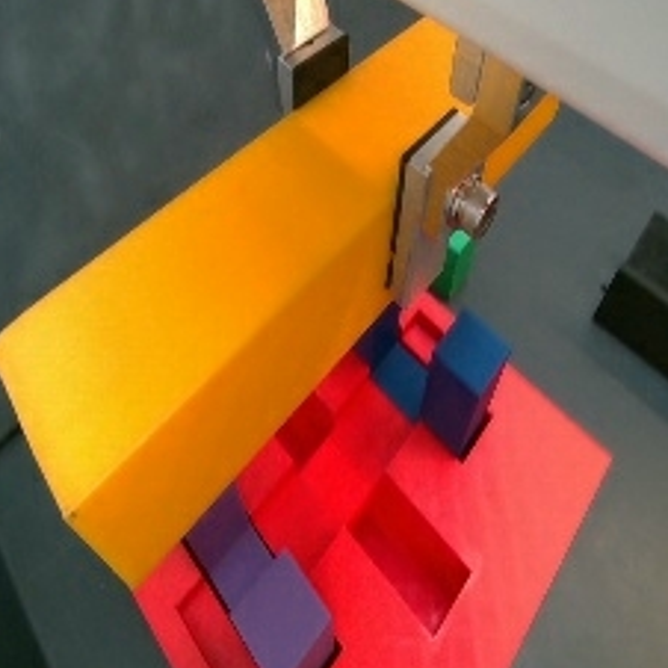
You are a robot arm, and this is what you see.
(1) How far does the spot at (350, 252) lie from the point of view of this shot? Report lengths in cm.
Solution: approx. 11.0 cm
(2) Please report the distance between the lens and the spot at (462, 438). Report lengths in cm.
Solution: approx. 26.0 cm
(3) the depth at the spot at (294, 93)? Report lengths in cm.
Solution: approx. 12.5 cm
(4) From where the camera stands, is the spot at (190, 22) or the spot at (267, 279) closer?
Solution: the spot at (267, 279)
(5) Can you tell me whether the spot at (202, 616) or the spot at (367, 211) is closer to the camera?
Solution: the spot at (367, 211)
(6) Q: distance between the spot at (294, 93) and the spot at (462, 438)? Report lengths in cm.
Solution: approx. 18.4 cm
(7) What is the Euclidean distance between the spot at (190, 22) and the spot at (267, 279)? Report lengths in cm.
Solution: approx. 37.2 cm
